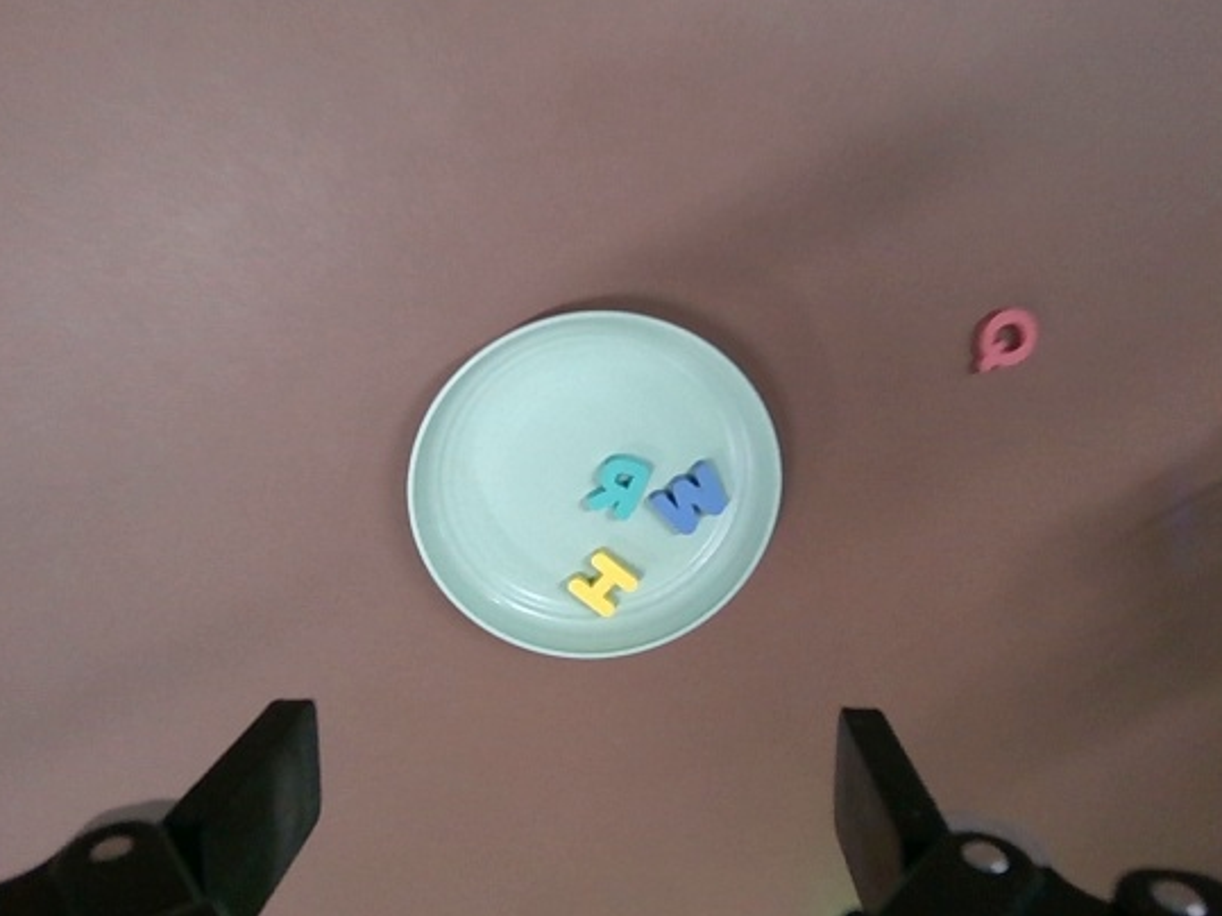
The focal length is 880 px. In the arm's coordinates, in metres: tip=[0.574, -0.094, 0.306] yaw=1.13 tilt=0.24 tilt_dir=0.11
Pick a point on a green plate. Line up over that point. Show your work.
Green plate: at (574, 388)
Going straight down, the gripper lands at: (539, 370)
Offset right in the image ≈ 0.019 m
Offset up in the image ≈ -0.011 m
Image right, in the arm's axes = (cos(yaw), sin(yaw)) = (cos(1.13), sin(1.13)) = (0.427, 0.904)
Image up, in the arm's axes = (-sin(yaw), cos(yaw)) = (-0.904, 0.427)
Move = offset right × image right + offset up × image up = 0.019 × (0.427, 0.904) + (-0.011) × (-0.904, 0.427) = (0.018, 0.012) m
Goal = tip + move = (0.574, -0.094) + (0.018, 0.012) = (0.592, -0.082) m
Length of the move = √(0.018² + 0.012²) = 0.022 m
Lined up before moving (within 0.02 m)? 0.022 ≥ 0.02, so no
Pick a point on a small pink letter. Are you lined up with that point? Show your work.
Small pink letter: at (1007, 332)
Going straight down, the gripper lands at: (539, 370)
Offset right in the image ≈ 0.266 m
Offset up in the image ≈ 0.007 m
Image right, in the arm's axes = (cos(yaw), sin(yaw)) = (cos(1.13), sin(1.13)) = (0.427, 0.904)
Image up, in the arm's axes = (-sin(yaw), cos(yaw)) = (-0.904, 0.427)
Move = offset right × image right + offset up × image up = 0.266 × (0.427, 0.904) + 0.007 × (-0.904, 0.427) = (0.107, 0.243) m
Goal = tip + move = (0.574, -0.094) + (0.107, 0.243) = (0.681, 0.149) m
Length of the move = √(0.107² + 0.243²) = 0.266 m
Lined up (within 0.02 m)? 0.266 ≥ 0.02, so no
